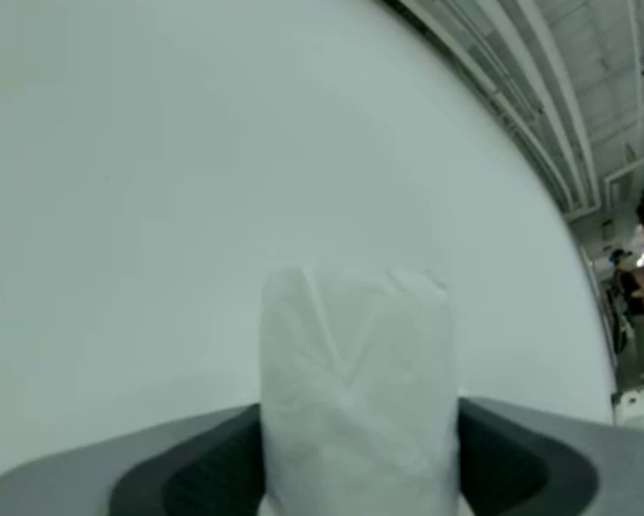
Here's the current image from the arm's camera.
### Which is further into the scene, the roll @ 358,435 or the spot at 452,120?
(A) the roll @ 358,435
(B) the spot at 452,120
B

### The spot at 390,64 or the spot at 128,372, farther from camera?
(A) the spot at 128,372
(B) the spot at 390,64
B

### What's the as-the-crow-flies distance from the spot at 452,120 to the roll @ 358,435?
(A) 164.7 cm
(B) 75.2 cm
B

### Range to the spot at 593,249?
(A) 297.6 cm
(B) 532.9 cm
A

